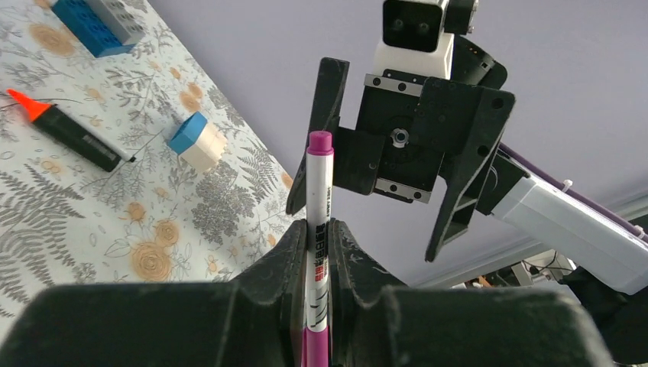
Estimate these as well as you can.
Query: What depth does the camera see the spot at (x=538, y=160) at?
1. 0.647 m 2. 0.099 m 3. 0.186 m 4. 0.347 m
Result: 1.
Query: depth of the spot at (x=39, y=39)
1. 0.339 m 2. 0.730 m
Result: 1.
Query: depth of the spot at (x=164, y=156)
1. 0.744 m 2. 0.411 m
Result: 2.
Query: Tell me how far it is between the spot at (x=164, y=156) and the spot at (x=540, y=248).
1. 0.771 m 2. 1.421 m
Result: 1.
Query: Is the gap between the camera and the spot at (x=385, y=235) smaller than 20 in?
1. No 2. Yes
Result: 1.
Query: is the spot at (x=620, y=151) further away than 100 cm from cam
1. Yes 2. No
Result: 2.
